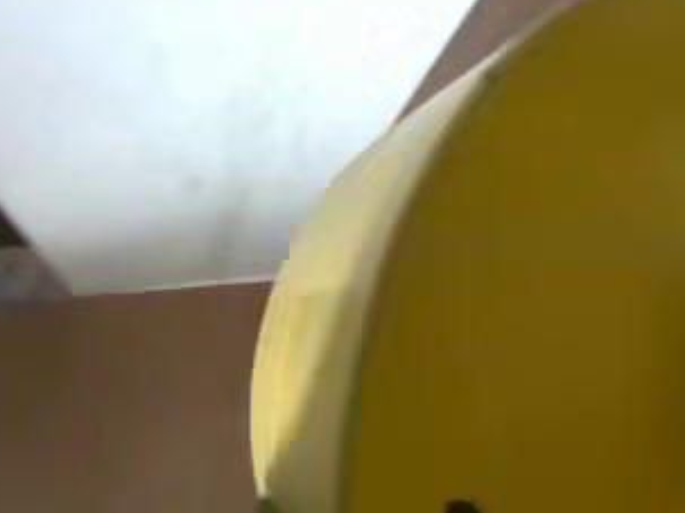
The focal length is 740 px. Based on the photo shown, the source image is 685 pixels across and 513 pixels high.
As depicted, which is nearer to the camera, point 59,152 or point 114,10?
point 114,10

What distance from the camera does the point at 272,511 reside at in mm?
90

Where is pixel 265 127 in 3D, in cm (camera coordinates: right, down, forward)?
(-6.5, -11.0, 63.2)

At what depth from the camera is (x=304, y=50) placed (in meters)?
0.516

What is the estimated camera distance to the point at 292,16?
1.556ft

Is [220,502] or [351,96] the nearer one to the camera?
[351,96]

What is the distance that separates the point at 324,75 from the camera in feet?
1.820

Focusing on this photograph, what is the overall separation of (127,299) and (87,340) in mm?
89

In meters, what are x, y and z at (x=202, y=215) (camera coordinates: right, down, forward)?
(-0.158, -0.046, 0.835)

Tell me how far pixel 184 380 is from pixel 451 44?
822 millimetres

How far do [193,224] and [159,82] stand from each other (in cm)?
34.4

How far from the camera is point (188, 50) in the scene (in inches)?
19.77

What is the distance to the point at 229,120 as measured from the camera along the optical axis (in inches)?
24.03

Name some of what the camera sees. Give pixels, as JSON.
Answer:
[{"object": "bowl", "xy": [634, 315]}]

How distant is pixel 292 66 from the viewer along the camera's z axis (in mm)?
536

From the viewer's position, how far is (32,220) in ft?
2.650

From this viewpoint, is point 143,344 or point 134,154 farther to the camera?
point 143,344

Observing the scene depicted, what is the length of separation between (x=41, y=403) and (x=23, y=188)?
0.523m
